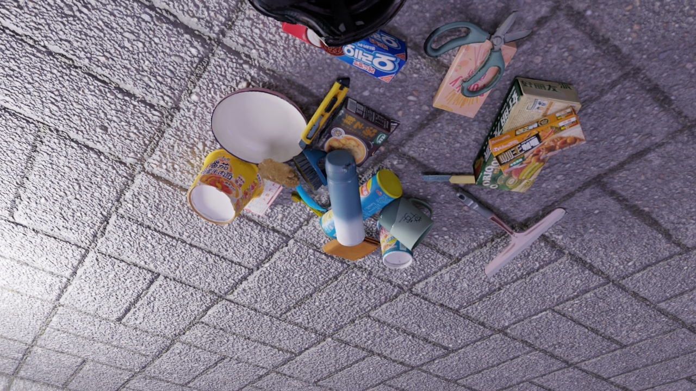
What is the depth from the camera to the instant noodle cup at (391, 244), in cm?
119.2
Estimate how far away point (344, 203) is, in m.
0.995
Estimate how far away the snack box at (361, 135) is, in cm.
98.5
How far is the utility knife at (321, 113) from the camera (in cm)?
93.8
